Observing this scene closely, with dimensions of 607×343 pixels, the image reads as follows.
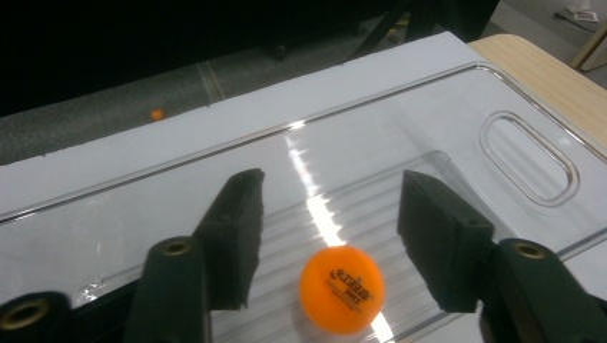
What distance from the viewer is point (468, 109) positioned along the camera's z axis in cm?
19.0

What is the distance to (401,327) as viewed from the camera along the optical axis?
160 millimetres

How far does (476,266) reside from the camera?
0.07m

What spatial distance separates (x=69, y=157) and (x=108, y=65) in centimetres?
91.6

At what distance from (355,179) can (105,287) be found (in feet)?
0.54

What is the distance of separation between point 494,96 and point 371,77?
0.12 m

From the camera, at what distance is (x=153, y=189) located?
0.14 m

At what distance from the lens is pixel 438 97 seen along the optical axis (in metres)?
0.18

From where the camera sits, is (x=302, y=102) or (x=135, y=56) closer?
(x=302, y=102)

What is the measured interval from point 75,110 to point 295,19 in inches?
34.91

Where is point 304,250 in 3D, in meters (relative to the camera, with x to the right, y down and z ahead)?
(0.001, 0.047, 0.183)

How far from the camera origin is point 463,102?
18.9 cm

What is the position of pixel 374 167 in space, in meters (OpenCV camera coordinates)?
(0.050, -0.002, 0.216)

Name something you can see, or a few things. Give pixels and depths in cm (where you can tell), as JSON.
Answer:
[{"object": "orange ping-pong ball", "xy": [341, 290]}, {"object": "clear plastic tray", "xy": [428, 122]}, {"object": "handle cut-out", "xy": [528, 156], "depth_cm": 22.2}]

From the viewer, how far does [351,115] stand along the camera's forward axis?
159mm

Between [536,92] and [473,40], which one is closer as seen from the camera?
[536,92]

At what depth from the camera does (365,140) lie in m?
0.23

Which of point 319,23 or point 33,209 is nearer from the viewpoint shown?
point 33,209
